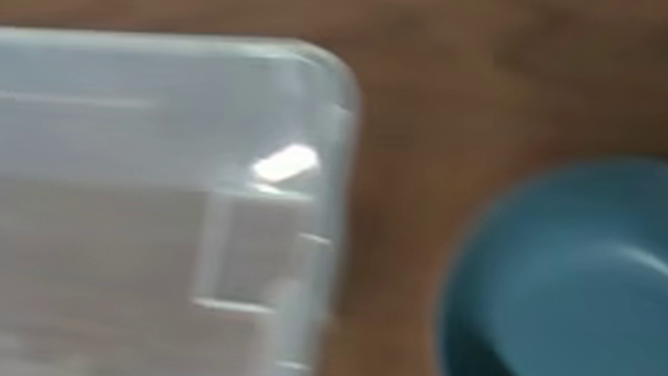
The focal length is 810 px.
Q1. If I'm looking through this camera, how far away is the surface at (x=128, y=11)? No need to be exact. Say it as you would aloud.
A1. fifty-four centimetres

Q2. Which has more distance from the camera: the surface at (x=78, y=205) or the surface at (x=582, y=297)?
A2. the surface at (x=78, y=205)

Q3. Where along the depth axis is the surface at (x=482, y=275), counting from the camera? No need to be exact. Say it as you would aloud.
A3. forty-one centimetres

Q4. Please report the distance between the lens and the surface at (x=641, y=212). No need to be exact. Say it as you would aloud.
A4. forty centimetres

